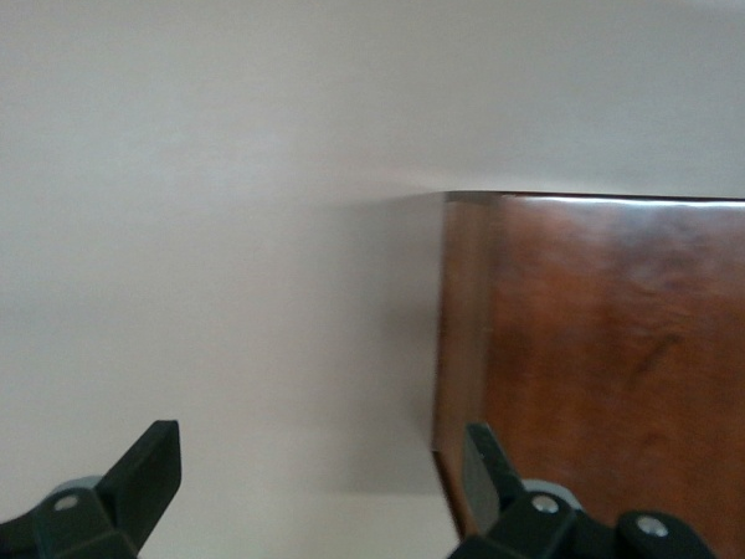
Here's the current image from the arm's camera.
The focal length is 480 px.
How far must the jaws travel forward to reach the level of the box seen at (596, 360)?
239 mm
How big is the sideways gap from the hand to the box seen at (596, 360), and which way?
right 217 mm
